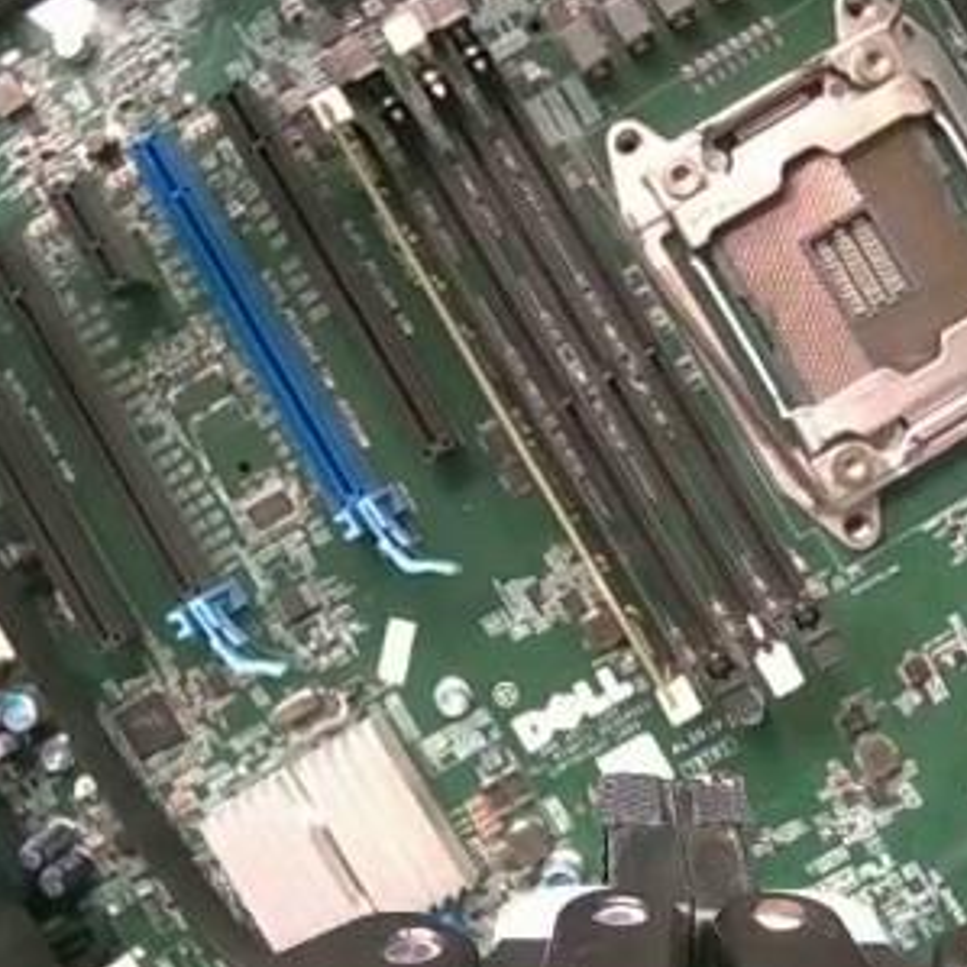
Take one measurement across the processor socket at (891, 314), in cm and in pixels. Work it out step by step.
Physical size ≈ 8.4 cm
Opposite edges: (760, 90), (964, 439)
Apparent size = √((964 - 760)² + (439 - 90)²) = 404 px
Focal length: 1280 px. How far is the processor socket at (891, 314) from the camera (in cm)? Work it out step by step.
Depth = focal length · physical size / apparent size = 1280 · 8.4 / 404 = 26.6 cm
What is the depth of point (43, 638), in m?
0.269
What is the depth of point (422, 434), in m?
0.266
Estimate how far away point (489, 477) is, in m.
0.275
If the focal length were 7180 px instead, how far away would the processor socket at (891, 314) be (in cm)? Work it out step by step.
Depth = focal length · physical size / apparent size = 7180 · 8.4 / 404 = 149.3 cm
